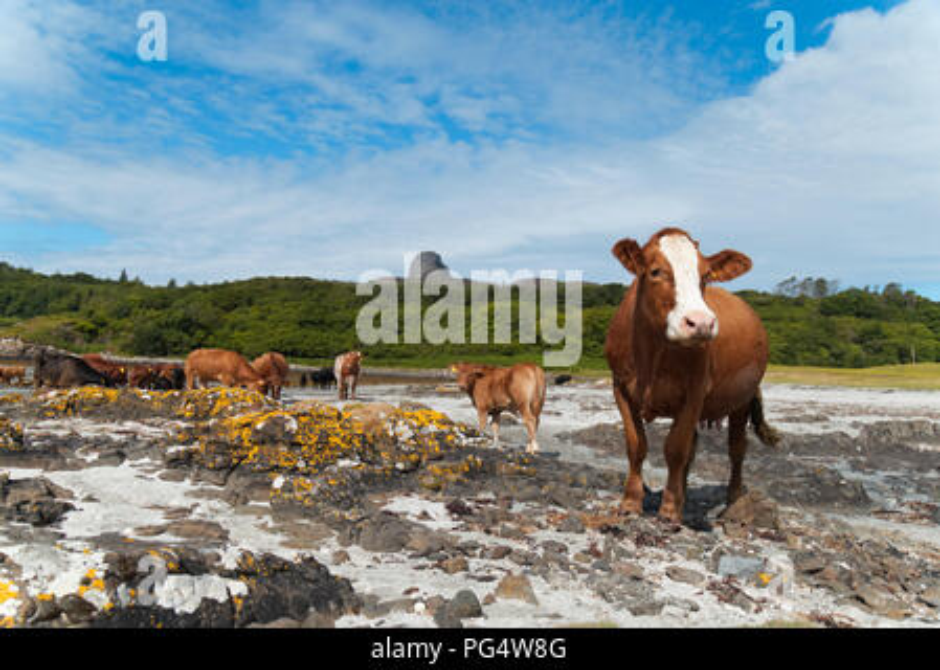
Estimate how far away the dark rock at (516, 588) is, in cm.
420.3
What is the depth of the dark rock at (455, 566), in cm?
468.4
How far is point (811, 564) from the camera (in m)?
5.043
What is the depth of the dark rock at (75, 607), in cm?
327.3
